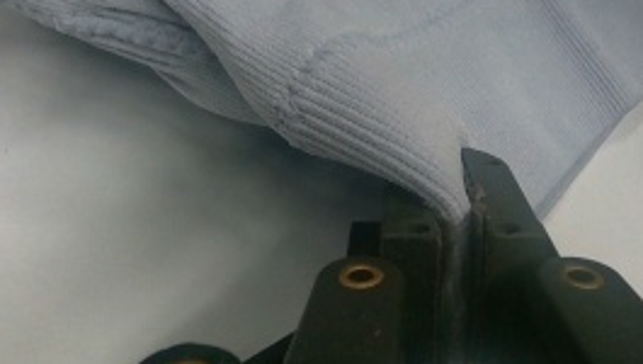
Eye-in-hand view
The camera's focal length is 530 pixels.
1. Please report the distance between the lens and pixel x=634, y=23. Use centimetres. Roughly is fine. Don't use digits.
eighteen centimetres
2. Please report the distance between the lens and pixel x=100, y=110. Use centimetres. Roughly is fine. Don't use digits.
fifteen centimetres
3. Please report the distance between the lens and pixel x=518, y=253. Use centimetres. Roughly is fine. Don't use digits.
eight centimetres
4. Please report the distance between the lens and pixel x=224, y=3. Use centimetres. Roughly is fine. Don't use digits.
ten centimetres
